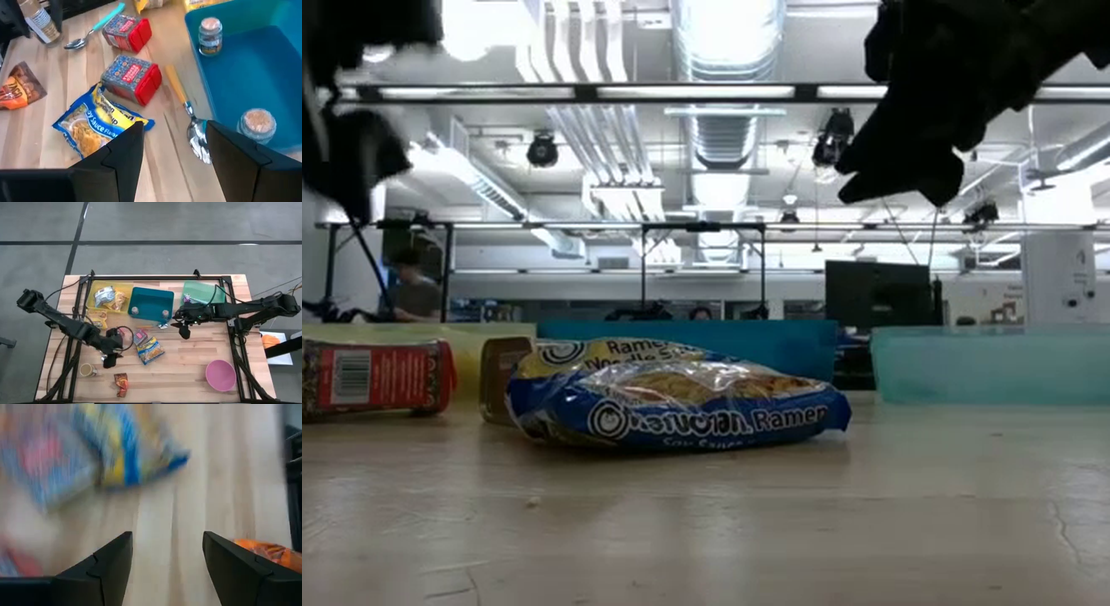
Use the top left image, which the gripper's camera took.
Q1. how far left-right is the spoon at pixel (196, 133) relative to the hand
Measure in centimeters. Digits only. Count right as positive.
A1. +3.9

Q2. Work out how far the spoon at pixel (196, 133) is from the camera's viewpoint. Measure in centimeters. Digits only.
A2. 26.5

